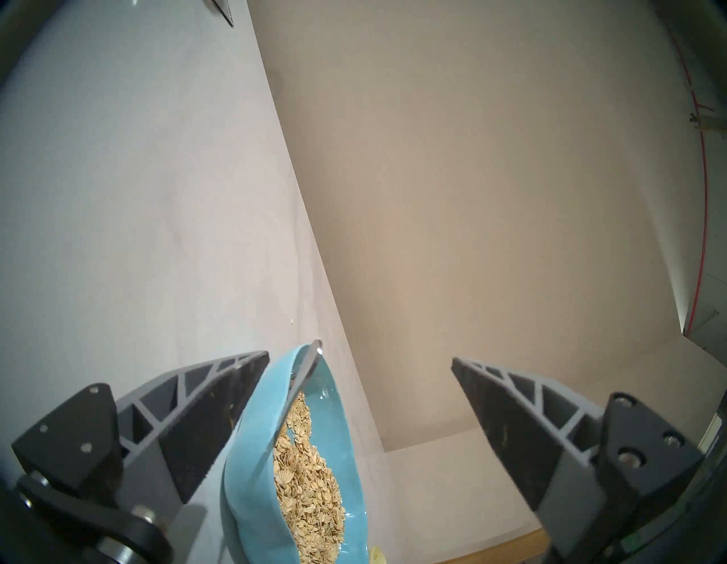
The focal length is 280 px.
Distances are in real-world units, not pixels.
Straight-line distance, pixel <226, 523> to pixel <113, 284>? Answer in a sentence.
Pixel <226, 523> and pixel <113, 284> are 15.0 cm apart.
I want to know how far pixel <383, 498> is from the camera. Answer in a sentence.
In this image, the depth of pixel <383, 498> is roughly 73.4 cm.
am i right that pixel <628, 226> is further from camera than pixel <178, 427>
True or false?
true
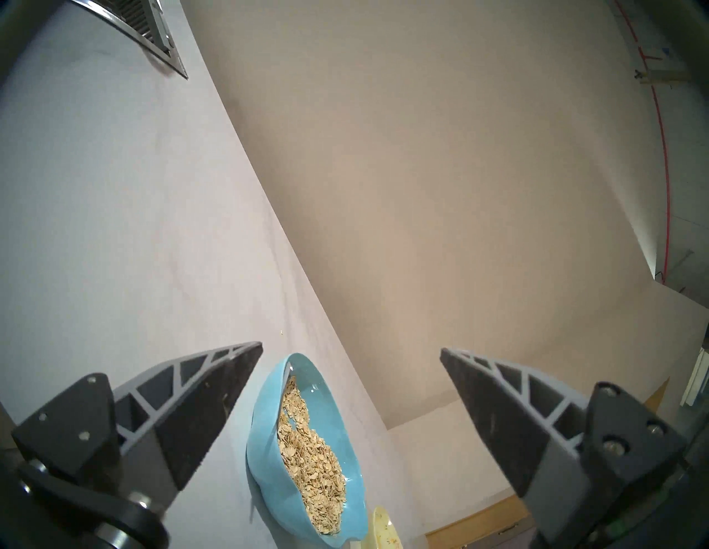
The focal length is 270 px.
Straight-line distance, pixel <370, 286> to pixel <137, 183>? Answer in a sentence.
Pixel <370, 286> and pixel <137, 183> are 94.9 cm apart.
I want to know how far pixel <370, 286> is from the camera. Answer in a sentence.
In this image, the depth of pixel <370, 286> is roughly 112.7 cm.
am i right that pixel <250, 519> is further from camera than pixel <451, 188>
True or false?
false
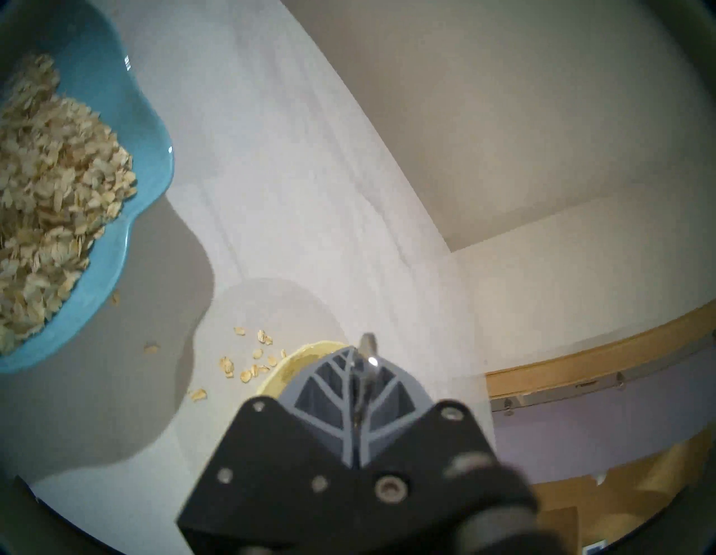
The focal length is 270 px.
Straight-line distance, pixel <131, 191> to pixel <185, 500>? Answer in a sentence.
Pixel <131, 191> and pixel <185, 500> are 16.6 cm apart.
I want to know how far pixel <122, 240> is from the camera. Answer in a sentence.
In this image, the depth of pixel <122, 240> is roughly 9.7 cm.
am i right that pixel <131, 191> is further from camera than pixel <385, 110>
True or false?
false
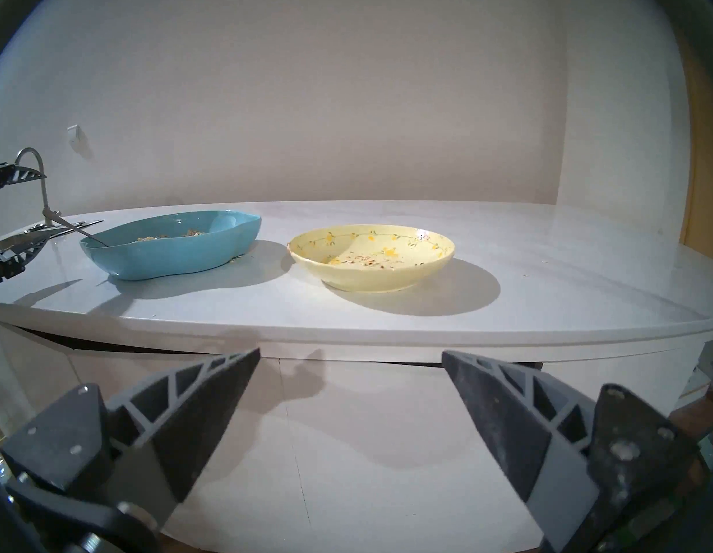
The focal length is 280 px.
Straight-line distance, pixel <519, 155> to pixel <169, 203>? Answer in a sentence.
Pixel <519, 155> and pixel <169, 203> are 150.0 cm apart.
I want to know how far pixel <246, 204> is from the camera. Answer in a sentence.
In this image, the depth of pixel <246, 204> is roughly 92.3 cm.
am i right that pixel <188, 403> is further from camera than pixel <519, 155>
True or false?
false
